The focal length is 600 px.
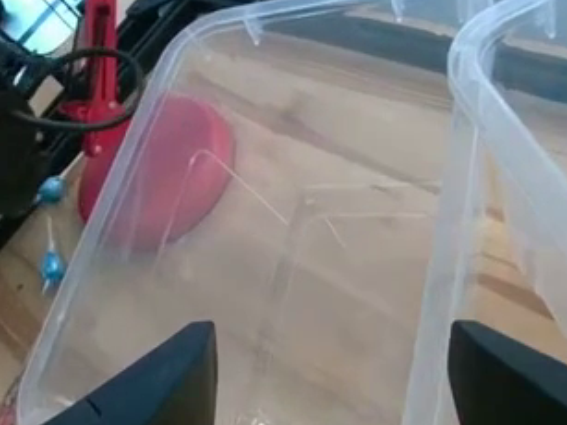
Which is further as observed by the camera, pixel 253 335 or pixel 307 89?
pixel 307 89

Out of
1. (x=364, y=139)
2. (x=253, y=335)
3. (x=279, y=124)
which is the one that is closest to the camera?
(x=253, y=335)

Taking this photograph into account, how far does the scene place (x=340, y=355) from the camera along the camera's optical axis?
373mm

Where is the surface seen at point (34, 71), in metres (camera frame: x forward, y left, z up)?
(0.468, 0.193, 0.109)

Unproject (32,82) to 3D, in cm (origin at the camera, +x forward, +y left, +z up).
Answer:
(46.3, 19.2, 9.9)

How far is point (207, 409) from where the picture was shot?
0.095 meters

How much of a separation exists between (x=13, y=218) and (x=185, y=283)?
0.232 m

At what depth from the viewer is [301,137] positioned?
0.489m

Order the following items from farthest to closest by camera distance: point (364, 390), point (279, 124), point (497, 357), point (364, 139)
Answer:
point (279, 124) → point (364, 139) → point (364, 390) → point (497, 357)

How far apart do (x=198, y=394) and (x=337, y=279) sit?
1.050ft

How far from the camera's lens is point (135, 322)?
46.0 cm

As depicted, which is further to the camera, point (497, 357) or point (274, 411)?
point (274, 411)

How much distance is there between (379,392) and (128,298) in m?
0.224

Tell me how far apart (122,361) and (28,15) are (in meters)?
2.793

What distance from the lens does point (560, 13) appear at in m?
0.262

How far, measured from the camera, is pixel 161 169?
20.85 inches

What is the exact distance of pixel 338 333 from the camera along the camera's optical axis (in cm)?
38.2

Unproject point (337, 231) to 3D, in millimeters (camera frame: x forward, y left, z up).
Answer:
(425, -38, -14)

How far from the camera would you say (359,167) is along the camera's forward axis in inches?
17.58

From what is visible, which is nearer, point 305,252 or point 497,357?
point 497,357

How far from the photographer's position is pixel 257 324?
41.2 centimetres

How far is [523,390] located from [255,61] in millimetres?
519

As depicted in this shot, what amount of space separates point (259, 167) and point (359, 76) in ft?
0.363
